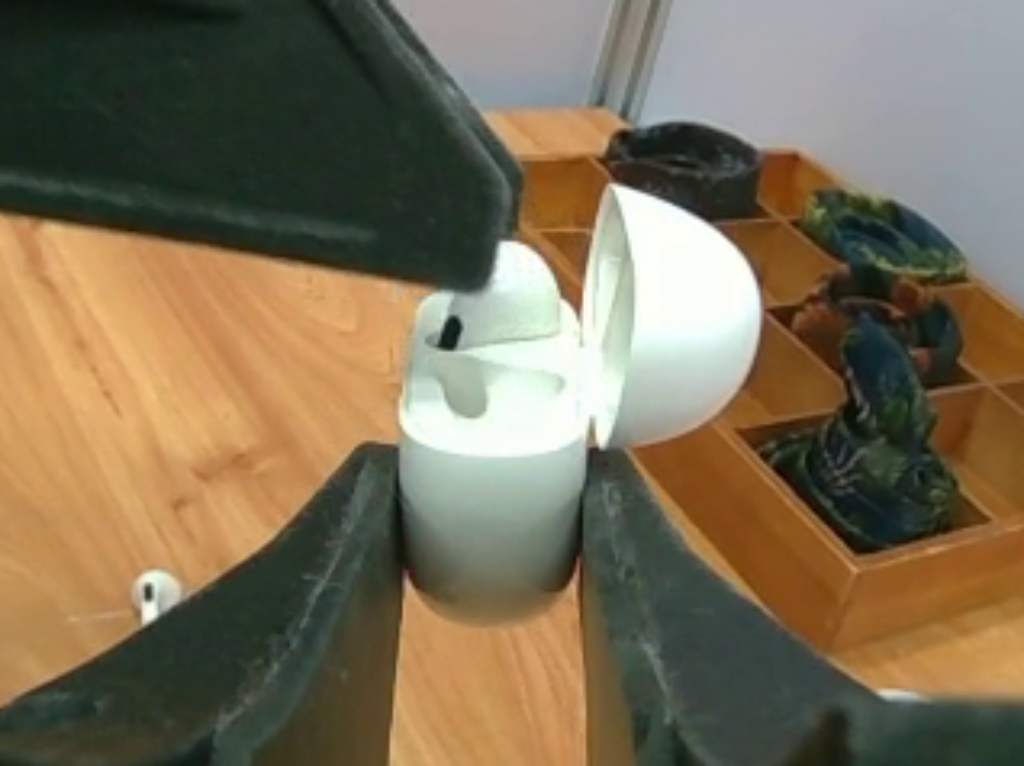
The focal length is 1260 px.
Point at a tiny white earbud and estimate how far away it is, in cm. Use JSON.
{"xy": [152, 580], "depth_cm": 43.9}
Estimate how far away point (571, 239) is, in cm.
66.4
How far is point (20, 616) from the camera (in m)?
0.426
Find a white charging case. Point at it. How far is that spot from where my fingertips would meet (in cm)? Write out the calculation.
Where the fingertips would meet: at (493, 478), depth ≈ 14.9 cm
White charging case: at (503, 410), depth ≈ 12.9 cm
Forward = object depth - fingertip depth = 12.9 - 14.9 = -2.0 cm
Right of the fingertips ≈ 0.2 cm
Down from the fingertips ≈ -1.0 cm
Straight-line distance = √(forward² + right² + down²) = √((-2.0)² + 0.2² + (-1.0)²) = 2.2 cm
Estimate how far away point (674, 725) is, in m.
0.070
